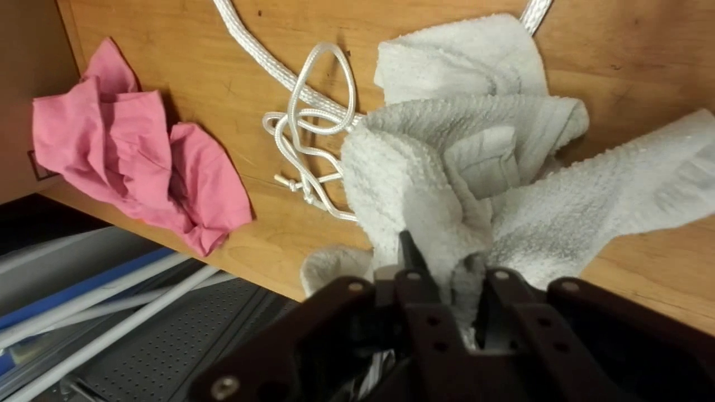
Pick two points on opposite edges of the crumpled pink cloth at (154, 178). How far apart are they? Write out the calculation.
Real span ≈ 23.3 cm
Edge pixels: (66, 93), (221, 243)
Span in the image = √((221 - 66)² + (243 - 93)²) = 216 px
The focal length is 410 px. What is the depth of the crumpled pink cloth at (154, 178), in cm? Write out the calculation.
Distance = focal length · real span / span in the image = 410 · 23.3 / 216 = 44.2 cm
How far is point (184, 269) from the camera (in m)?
1.13
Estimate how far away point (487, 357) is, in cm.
9.4
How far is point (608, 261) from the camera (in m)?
0.32
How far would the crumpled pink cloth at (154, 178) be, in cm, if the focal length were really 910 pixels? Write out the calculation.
Distance = focal length · real span / span in the image = 910 · 23.3 / 216 = 98.2 cm
